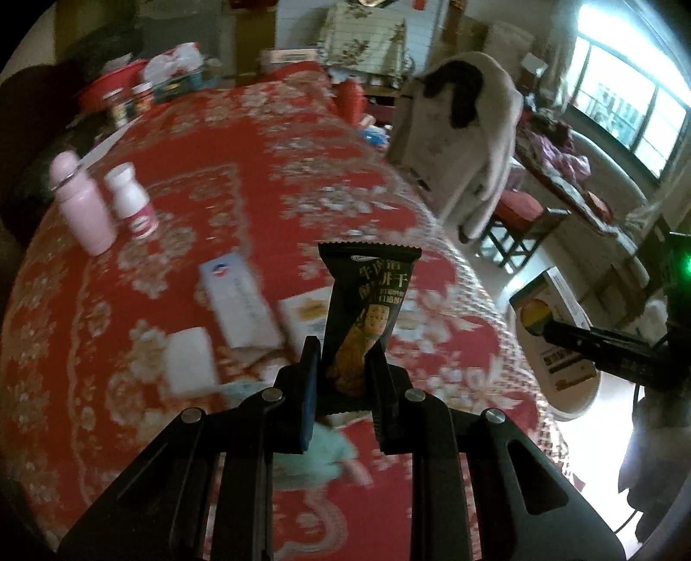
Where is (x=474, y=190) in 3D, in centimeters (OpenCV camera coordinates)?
(40.9, -28.1, 71.3)

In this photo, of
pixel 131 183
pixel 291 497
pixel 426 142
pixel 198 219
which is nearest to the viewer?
pixel 291 497

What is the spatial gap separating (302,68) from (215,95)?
26.5 centimetres

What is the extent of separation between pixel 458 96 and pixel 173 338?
0.833 metres

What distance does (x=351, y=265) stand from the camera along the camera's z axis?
0.113 meters

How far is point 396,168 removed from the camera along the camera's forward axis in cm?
102.4

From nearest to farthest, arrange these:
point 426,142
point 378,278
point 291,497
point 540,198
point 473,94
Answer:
point 378,278 → point 291,497 → point 473,94 → point 426,142 → point 540,198

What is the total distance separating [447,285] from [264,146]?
43.1 centimetres

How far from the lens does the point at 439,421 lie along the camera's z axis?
0.062m

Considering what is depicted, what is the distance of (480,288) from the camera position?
0.311m

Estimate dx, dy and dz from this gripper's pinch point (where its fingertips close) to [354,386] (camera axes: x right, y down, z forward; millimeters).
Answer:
(5, 7, -31)

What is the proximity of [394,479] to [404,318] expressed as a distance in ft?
0.532

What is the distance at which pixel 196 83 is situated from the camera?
652 mm

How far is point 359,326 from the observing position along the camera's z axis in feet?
0.344

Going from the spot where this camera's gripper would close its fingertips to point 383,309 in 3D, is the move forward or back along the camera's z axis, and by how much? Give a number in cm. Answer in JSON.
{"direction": "back", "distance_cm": 2.4}

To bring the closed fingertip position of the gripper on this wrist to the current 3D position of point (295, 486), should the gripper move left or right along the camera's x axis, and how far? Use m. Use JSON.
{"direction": "left", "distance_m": 0.030}

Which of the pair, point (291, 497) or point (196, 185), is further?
point (196, 185)

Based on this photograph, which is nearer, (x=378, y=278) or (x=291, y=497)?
(x=378, y=278)

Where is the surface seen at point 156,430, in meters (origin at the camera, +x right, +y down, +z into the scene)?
(-0.171, 0.137, 0.173)

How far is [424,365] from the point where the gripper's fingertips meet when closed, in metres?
0.148

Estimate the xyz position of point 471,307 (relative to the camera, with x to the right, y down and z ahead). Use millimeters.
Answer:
(155, 30, 292)

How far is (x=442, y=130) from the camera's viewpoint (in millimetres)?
748

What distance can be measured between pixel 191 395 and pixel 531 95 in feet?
11.668

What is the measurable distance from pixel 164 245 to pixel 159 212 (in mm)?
86

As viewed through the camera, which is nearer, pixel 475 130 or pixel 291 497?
pixel 291 497

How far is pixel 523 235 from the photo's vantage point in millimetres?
1189

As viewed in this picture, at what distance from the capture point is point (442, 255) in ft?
1.103
